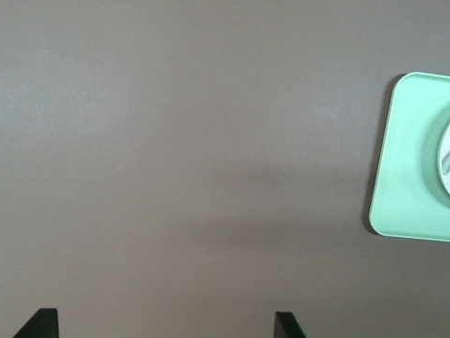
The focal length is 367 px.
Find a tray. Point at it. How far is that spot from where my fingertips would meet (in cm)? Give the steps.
Where the fingertips would meet: pixel (166, 332), depth ≈ 16.4 cm
Tray: pixel (413, 180), depth ≈ 60.3 cm
Ahead = object depth - fingertip depth = 60.3 - 16.4 = 43.9 cm
Right of the fingertips ≈ 38.2 cm
Down from the fingertips ≈ -8.4 cm
Distance = √(ahead² + right² + down²) = √(43.9² + 38.2² + (-8.4)²) = 58.8 cm
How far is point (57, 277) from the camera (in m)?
0.585
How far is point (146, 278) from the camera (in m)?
0.596
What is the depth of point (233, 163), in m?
0.578
